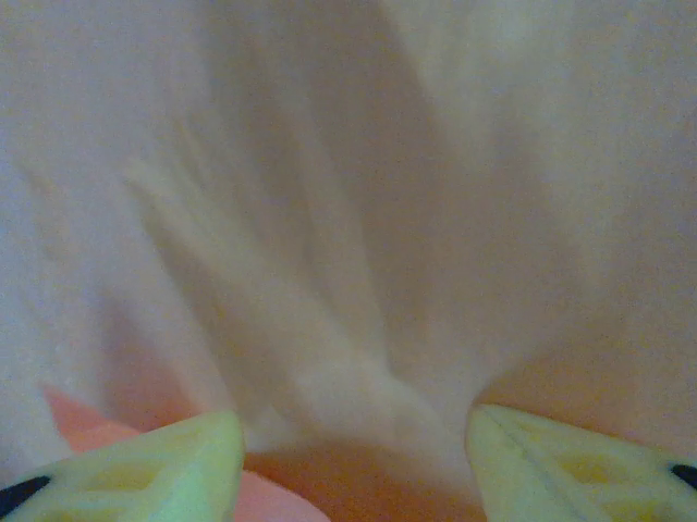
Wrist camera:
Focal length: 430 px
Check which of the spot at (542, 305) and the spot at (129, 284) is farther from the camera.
The spot at (129, 284).

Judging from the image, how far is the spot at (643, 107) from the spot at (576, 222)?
0.7 inches.

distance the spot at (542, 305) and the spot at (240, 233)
2.5 inches.

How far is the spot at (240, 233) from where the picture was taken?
3.8 inches.

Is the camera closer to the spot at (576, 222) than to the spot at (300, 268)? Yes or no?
Yes.

